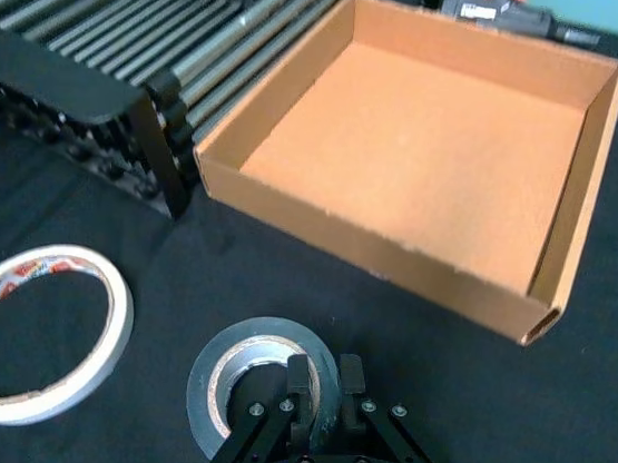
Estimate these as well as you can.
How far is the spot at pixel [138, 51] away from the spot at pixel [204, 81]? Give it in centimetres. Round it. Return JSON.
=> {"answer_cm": 15}
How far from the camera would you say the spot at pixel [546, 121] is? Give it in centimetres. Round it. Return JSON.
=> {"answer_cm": 31}
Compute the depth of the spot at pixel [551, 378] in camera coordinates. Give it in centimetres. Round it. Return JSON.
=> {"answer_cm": 20}
